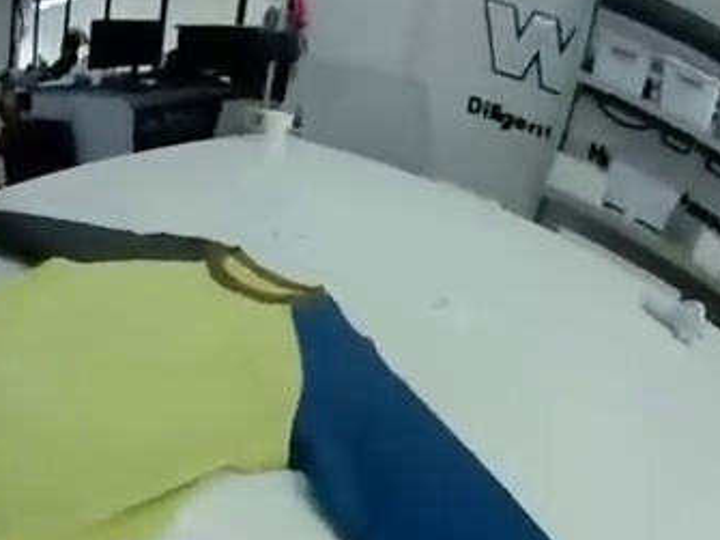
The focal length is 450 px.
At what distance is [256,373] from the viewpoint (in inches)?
13.24

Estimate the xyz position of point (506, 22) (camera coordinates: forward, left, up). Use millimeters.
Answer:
(2269, -880, 1455)

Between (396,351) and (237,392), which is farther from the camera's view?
(396,351)

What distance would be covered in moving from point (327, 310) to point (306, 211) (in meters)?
0.290

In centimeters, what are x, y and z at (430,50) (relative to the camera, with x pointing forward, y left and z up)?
(248.9, -45.7, 132.3)

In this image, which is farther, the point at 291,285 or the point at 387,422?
the point at 291,285

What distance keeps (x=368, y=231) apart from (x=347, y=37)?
228.6 centimetres

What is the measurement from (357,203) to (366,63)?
2.103 metres

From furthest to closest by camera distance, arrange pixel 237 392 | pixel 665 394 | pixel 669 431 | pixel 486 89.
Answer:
pixel 486 89 → pixel 665 394 → pixel 669 431 → pixel 237 392

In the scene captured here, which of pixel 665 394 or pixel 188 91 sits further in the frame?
pixel 188 91

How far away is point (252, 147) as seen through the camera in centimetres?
103.0

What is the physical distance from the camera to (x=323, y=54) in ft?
8.438

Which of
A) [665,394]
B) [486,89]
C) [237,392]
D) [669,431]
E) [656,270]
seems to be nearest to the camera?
[237,392]

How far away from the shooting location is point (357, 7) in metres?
2.423

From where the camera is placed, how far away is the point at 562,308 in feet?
1.986

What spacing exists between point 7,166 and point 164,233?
2.699 meters

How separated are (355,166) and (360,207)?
299mm

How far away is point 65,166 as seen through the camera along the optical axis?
2.281 m

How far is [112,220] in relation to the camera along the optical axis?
1.765 feet

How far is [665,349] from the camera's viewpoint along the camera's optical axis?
1.966ft

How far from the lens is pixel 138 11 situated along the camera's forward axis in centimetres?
385.5

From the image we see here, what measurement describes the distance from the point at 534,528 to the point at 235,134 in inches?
99.94

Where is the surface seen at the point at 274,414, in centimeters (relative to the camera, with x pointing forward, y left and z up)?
(29.8, 5.8, -9.9)
